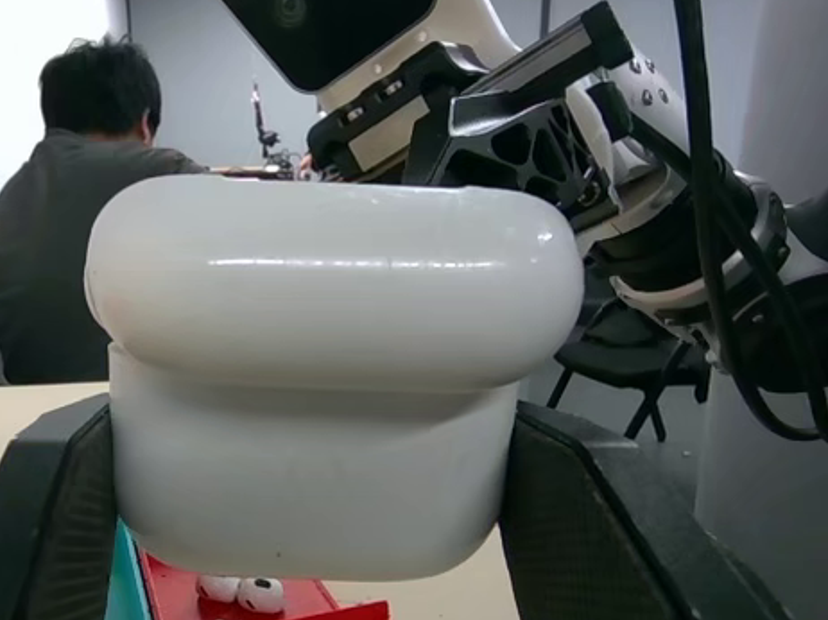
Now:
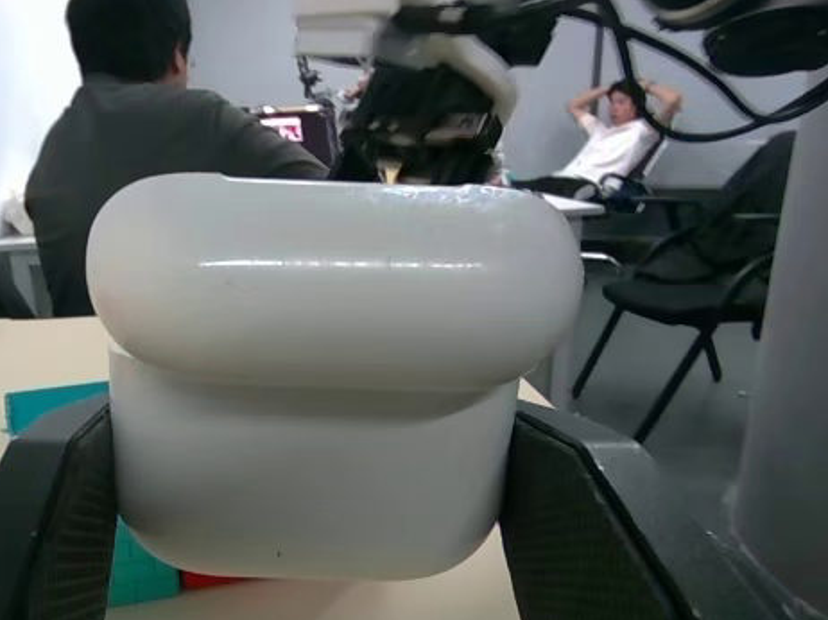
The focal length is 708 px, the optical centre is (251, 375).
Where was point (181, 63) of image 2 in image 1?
[147, 130]
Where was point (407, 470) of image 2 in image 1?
moved
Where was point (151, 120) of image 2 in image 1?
[113, 180]
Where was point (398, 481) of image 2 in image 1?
moved
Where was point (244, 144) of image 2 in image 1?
hidden
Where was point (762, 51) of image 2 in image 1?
moved
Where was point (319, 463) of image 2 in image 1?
moved
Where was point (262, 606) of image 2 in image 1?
out of view
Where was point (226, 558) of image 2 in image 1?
on the gripper
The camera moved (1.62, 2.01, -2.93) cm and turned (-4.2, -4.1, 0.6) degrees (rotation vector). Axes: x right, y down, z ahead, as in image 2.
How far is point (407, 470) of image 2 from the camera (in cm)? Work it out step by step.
In image 1: it moved, so can't triangulate
Estimated depth ~ 8.3 cm
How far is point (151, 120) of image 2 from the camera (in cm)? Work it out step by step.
In image 1: (113, 180)
Lens distortion: small
Without the rotation = (113, 180) rotated by (4.2, 4.1, -0.6) degrees = (160, 127)
Parallax in x = 160 - 151 = 9 px, too small to triangulate
Estimated depth ~ 97.2 cm
